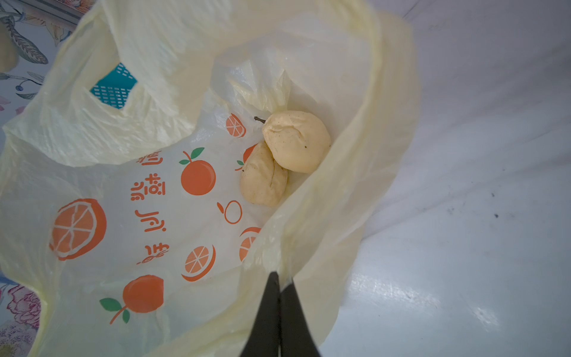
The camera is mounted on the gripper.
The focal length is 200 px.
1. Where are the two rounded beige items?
They are next to each other inside the plastic bag.
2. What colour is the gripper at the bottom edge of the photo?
The gripper is black.
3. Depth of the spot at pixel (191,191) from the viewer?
around 10.2 in
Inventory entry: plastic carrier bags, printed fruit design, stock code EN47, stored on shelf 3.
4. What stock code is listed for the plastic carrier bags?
The stock code listed is EN47.
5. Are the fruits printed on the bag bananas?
No, they look like oranges.
